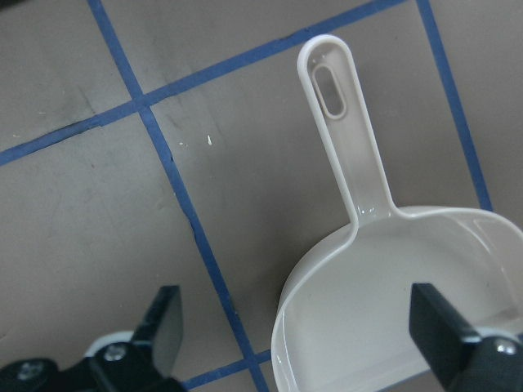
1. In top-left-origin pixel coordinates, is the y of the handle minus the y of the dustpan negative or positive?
negative
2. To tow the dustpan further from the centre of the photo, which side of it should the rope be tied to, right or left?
right
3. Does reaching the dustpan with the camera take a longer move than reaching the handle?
yes
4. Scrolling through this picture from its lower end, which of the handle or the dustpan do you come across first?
the dustpan
